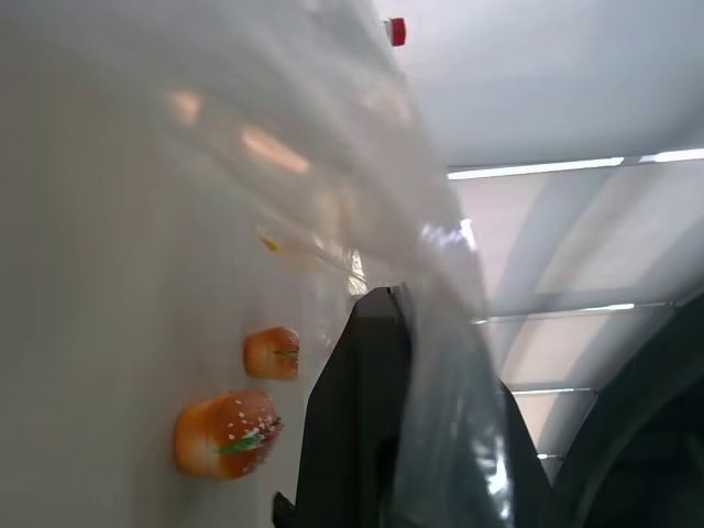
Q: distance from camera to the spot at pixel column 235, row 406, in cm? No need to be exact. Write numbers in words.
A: Twenty-three centimetres.
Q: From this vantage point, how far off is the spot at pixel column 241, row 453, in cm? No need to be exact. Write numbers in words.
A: Twenty-three centimetres.
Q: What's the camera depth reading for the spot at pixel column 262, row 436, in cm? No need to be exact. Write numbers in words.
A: Twenty-four centimetres.
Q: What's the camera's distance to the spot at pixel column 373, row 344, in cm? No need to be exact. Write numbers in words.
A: Seven centimetres.
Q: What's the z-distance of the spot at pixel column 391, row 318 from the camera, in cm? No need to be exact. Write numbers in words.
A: Eight centimetres.
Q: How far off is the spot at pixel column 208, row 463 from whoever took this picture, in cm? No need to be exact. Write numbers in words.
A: Twenty-two centimetres.
